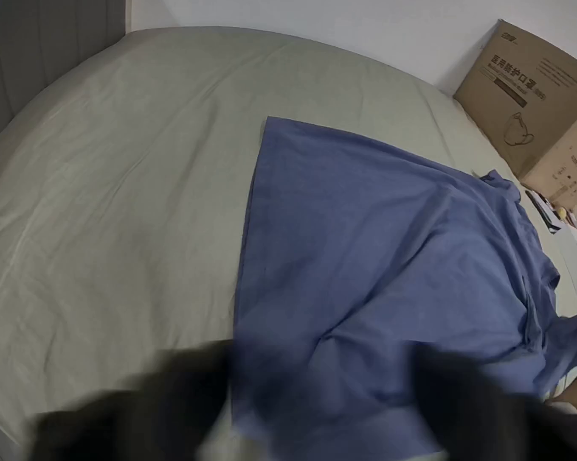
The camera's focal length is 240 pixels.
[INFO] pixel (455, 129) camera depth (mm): 552
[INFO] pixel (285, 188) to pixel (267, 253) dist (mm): 86
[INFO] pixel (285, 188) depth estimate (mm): 271
